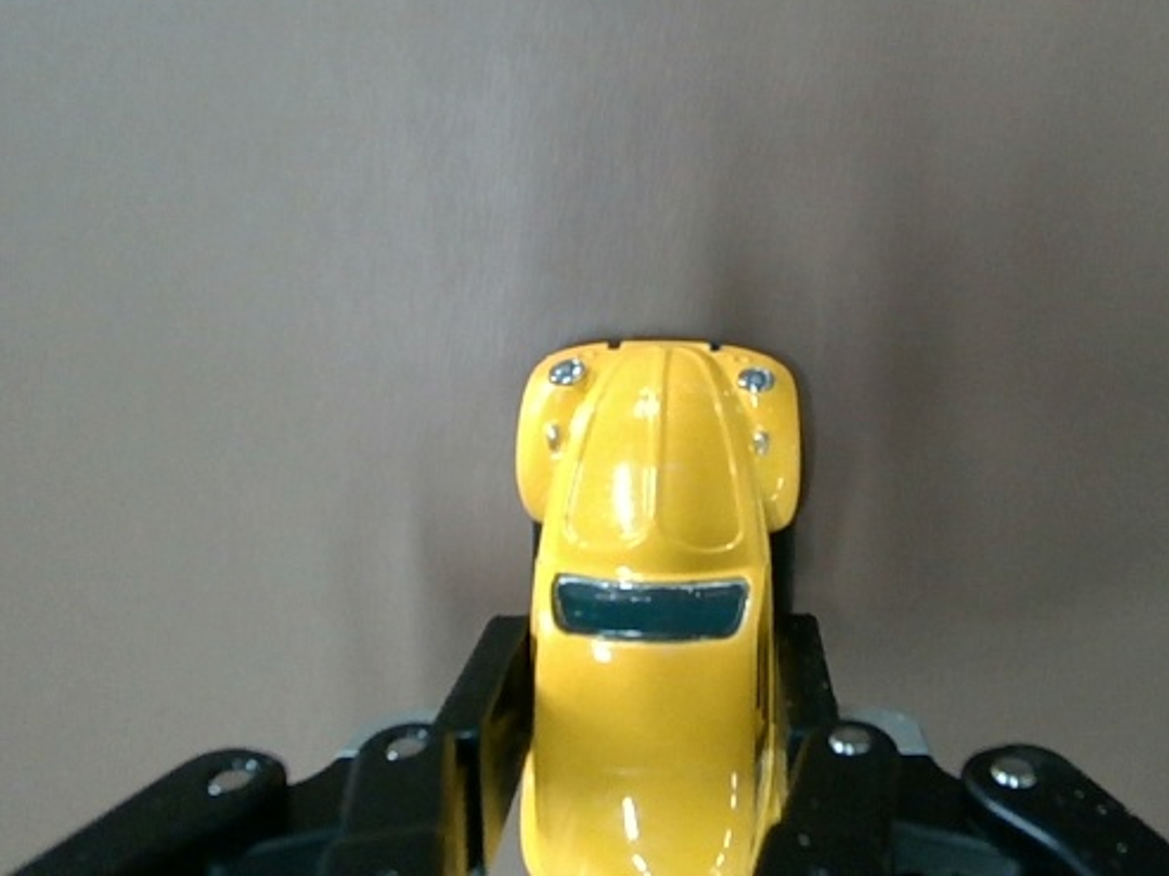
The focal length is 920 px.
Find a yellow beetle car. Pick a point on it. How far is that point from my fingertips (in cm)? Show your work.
Where the fingertips would meet: at (650, 665), depth: about 16.4 cm
Yellow beetle car: at (654, 619), depth: about 13.7 cm
Forward = object depth - fingertip depth = 13.7 - 16.4 = -2.7 cm
Right of the fingertips: about 0.2 cm
Down from the fingertips: about -1.7 cm
Distance = sqrt(forward^2 + right^2 + down^2) = sqrt((-2.7)^2 + 0.2^2 + (-1.7)^2) = 3.2 cm
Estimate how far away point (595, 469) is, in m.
0.143
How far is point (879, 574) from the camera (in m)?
0.167
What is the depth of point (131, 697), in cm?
17.0
